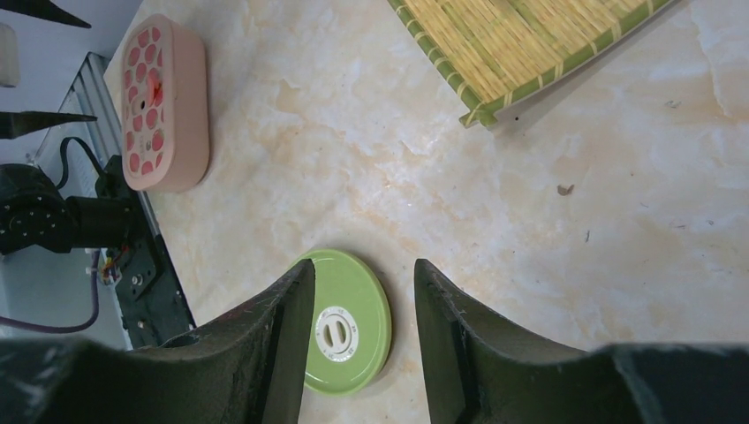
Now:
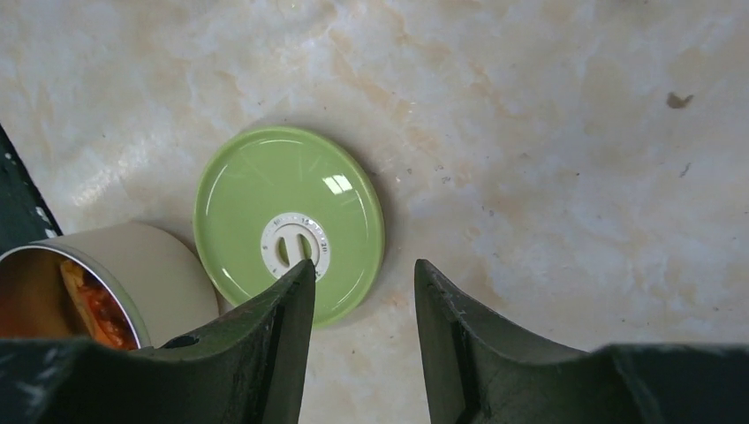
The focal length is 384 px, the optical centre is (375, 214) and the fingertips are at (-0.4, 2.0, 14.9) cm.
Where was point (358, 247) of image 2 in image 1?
[374, 326]
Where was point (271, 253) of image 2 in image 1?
[321, 337]
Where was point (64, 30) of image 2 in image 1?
[212, 213]
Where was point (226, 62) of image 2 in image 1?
[292, 215]
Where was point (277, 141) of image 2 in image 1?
[322, 260]
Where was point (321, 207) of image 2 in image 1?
[350, 300]
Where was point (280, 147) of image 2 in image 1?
[323, 263]
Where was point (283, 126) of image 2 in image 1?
[323, 249]
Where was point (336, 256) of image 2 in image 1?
[361, 335]
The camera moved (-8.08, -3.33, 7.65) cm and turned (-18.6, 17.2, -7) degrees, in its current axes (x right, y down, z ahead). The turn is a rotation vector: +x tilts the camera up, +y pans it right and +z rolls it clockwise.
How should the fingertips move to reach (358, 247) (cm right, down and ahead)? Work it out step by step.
Same point in image 1: (374, 326)
Lens distortion: small
With the camera's turn undone = (374, 326) rotated by (18.6, -17.2, 7) degrees = (250, 192)
Disparity in x = 250 - 358 = -108 px
Pixels from centre = 250 - 375 = -125 px
Depth = (focal length * move right - pixels from centre * move ahead) / disparity = (384 * (-8.08) - (-125) * 7.65) / (-108) = (-3102.72 - (-956.25)) / (-108) = -2146.47 / (-108) = 19.9 cm
Right of the camera = (x - centre x) * depth / focal length = (358 - 375) * 19.9 / 384 = -0.9 cm
Down from the camera = (y - centre y) * depth / focal length = (247 - 214) * 19.9 / 384 = 1.7 cm
From the fingertips = (right, down, depth) - fingertips = (-0.9, 1.7, 19.9) - (-0.4, 2.0, 14.9) = (-0.5, -0.3, 5.0) cm
Between the fingers? no
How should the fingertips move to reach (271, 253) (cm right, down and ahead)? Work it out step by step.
Same point in image 1: (321, 337)
Lens distortion: small
With the camera's turn undone = (321, 337) rotated by (18.6, -17.2, 7) degrees = (191, 198)
Disparity in x = 191 - 271 = -80 px
Pixels from centre = 191 - 375 = -184 px
Depth = (focal length * move right - pixels from centre * move ahead) / disparity = (384 * (-8.08) - (-184) * 7.65) / (-80) = (-3102.72 - (-1407.6)) / (-80) = -1695.12 / (-80) = 21.2 cm
Right of the camera = (x - centre x) * depth / focal length = (271 - 375) * 21.2 / 384 = -5.7 cm
Down from the camera = (y - centre y) * depth / focal length = (253 - 214) * 21.2 / 384 = 2.2 cm
From the fingertips = (right, down, depth) - fingertips = (-5.7, 2.2, 21.2) - (-0.4, 2.0, 14.9) = (-5.3, 0.2, 6.3) cm
Between the fingers? no
